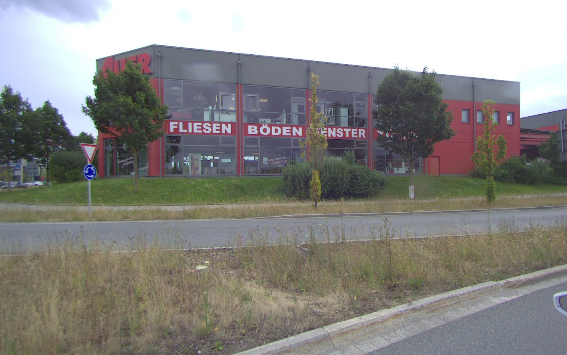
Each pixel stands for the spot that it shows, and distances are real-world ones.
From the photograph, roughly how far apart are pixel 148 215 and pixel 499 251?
1092cm

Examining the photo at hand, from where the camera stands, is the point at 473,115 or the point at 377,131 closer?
the point at 377,131

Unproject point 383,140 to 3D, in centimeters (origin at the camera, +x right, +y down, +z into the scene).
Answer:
(869, -329, 2575)

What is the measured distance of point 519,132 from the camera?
36060 millimetres

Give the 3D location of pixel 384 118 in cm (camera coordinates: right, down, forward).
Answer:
(792, -476, 2343)

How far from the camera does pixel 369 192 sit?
68.0ft

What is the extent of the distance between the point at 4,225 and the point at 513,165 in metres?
36.8

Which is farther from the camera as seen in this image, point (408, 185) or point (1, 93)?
point (1, 93)

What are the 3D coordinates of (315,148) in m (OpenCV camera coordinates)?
(1.32, -1.33, 13.00)

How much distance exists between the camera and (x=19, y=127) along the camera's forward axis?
80.1ft

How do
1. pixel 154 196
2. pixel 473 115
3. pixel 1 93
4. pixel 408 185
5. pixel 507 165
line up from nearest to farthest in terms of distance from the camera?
pixel 154 196 → pixel 408 185 → pixel 1 93 → pixel 507 165 → pixel 473 115

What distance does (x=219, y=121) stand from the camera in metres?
25.9

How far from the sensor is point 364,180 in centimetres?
2046

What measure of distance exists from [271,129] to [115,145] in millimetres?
14345

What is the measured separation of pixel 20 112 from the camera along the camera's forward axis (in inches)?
926

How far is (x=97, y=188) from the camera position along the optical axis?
18784mm

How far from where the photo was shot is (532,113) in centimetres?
5371

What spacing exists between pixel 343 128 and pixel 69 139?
29239 mm

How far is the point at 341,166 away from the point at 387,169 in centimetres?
1275

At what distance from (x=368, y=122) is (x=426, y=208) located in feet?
58.2

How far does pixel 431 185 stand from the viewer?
25479mm

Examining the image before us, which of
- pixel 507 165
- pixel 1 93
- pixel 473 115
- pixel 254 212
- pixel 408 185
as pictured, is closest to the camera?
pixel 254 212

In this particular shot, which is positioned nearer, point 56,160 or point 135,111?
point 135,111
